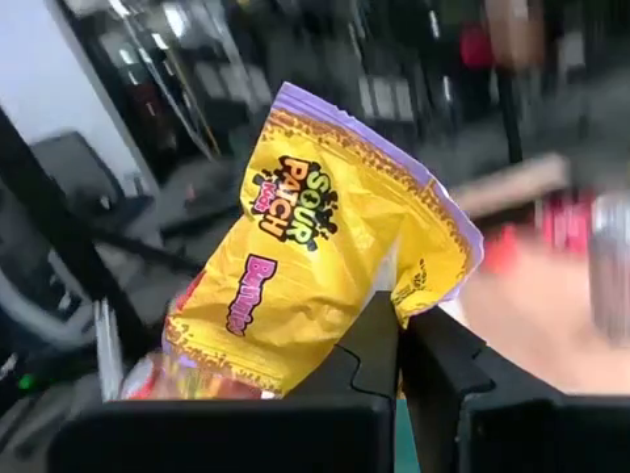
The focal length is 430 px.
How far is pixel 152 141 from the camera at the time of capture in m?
3.525

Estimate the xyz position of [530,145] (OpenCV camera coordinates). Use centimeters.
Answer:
(161.0, -68.1, 301.1)

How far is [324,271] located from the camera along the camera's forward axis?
0.357 ft

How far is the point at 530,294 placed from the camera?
1.626 feet

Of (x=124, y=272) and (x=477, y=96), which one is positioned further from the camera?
(x=477, y=96)

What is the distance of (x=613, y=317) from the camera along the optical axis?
0.377m

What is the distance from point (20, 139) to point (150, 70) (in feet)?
10.181

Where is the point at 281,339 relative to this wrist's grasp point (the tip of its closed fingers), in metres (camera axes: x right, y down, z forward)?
(-0.031, 0.008, 0.004)

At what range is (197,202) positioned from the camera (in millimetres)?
1111

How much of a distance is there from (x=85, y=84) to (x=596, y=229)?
3.610m

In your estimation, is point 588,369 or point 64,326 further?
point 64,326

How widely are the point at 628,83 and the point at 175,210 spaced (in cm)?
344.9

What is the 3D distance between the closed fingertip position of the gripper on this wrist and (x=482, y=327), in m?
0.421

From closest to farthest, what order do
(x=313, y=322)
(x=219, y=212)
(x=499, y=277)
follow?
1. (x=313, y=322)
2. (x=499, y=277)
3. (x=219, y=212)

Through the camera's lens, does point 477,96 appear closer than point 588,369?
No

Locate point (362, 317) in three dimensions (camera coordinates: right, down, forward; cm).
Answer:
(1.0, 1.7, 8.8)

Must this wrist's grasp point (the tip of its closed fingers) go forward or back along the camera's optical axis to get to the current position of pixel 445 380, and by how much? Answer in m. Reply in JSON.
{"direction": "back", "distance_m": 0.044}

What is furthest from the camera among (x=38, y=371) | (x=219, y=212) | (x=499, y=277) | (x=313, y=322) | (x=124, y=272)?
(x=219, y=212)

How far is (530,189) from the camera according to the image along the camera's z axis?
0.699 metres

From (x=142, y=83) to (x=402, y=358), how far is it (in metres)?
3.708

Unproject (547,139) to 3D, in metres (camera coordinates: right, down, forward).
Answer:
(1.737, -0.721, 2.995)

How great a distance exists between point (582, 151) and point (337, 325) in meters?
3.145

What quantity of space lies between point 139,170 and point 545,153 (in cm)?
308.8

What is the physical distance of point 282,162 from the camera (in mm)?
112

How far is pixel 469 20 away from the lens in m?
3.063

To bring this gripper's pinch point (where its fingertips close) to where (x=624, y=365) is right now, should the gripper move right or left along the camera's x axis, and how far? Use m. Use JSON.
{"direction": "right", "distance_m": 0.267}

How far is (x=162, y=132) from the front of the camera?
11.455 ft
